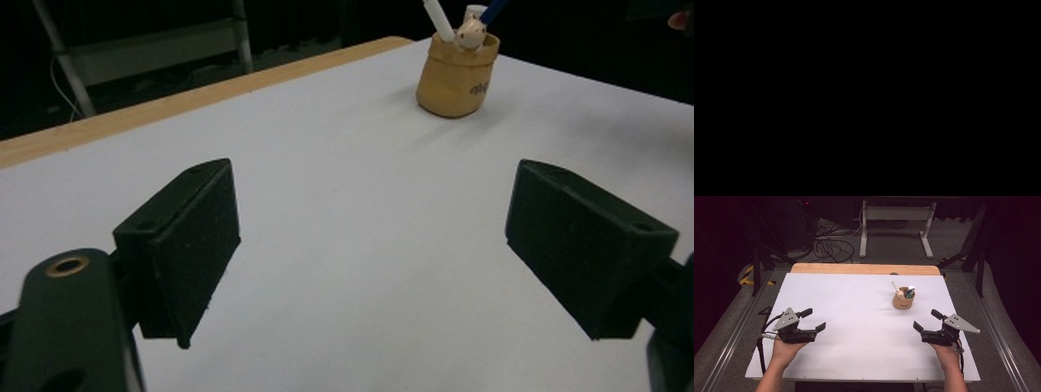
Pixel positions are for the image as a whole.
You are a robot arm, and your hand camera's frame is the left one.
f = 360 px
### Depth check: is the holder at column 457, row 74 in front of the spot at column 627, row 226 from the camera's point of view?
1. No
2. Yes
1. No

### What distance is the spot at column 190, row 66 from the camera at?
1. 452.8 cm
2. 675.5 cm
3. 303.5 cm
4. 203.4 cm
4. 203.4 cm

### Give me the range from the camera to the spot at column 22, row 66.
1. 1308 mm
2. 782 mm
1. 1308 mm

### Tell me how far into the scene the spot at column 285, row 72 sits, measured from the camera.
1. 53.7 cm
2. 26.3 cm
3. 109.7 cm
1. 53.7 cm

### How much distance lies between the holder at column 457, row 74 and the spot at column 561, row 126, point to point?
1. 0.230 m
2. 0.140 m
2. 0.140 m

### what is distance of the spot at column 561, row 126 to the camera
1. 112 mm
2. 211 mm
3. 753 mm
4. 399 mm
4. 399 mm

